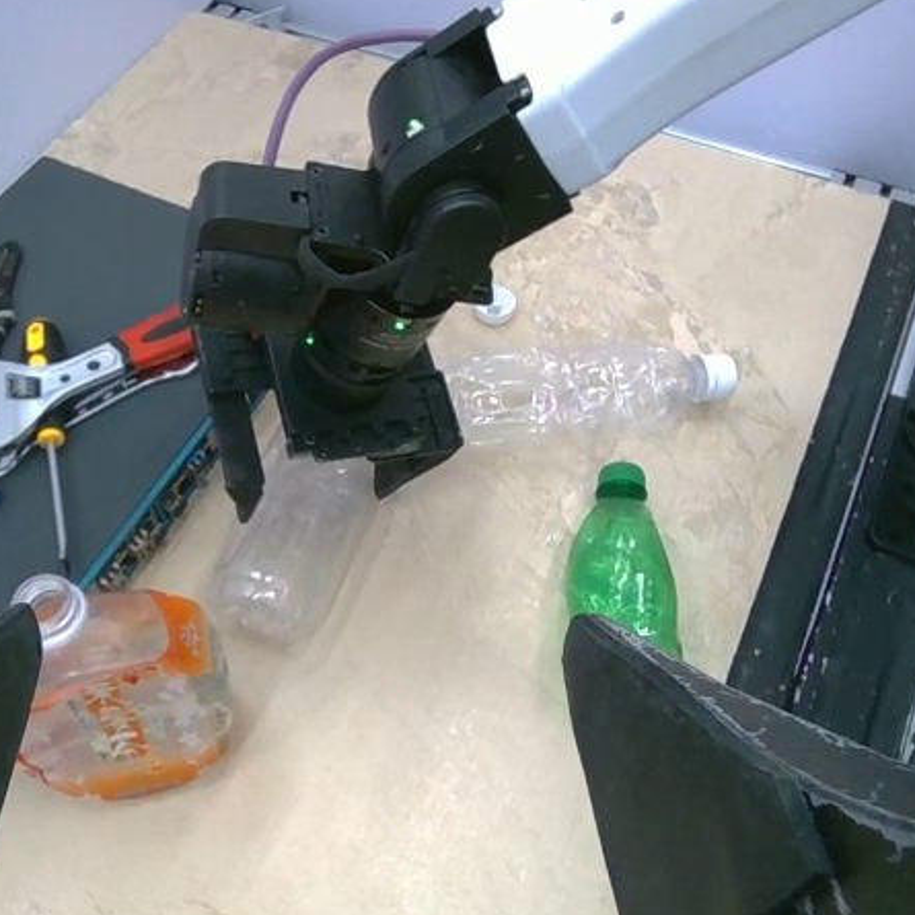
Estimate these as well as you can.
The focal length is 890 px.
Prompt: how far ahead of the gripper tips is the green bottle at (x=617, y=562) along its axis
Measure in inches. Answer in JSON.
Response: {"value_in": 9.3}

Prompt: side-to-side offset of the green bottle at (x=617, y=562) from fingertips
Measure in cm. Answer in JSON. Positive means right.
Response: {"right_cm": 17.1}

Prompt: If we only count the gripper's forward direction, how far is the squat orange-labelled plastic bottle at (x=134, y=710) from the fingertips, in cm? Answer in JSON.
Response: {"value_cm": 12.6}

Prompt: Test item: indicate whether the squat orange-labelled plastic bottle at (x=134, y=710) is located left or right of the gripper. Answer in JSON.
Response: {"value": "left"}

